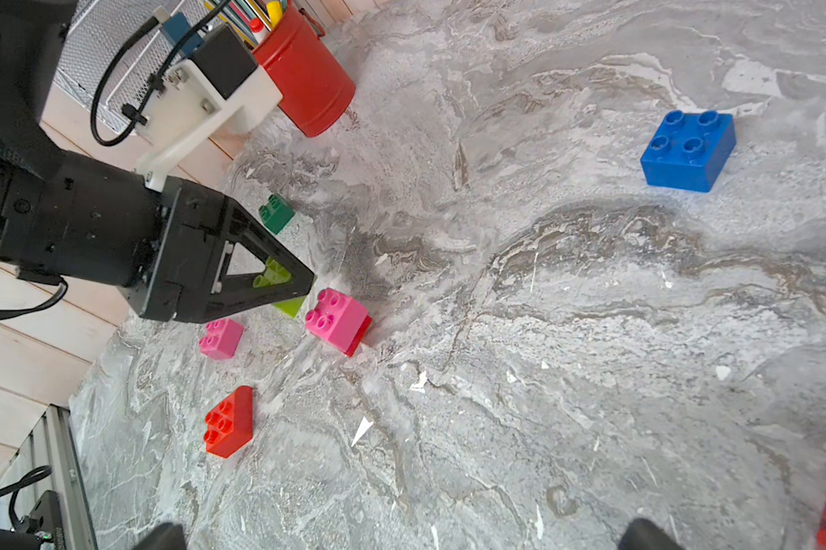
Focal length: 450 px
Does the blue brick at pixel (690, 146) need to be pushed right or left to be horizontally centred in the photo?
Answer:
left
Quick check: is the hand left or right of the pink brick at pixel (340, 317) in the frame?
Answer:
right
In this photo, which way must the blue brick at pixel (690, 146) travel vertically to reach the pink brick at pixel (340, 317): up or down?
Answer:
down
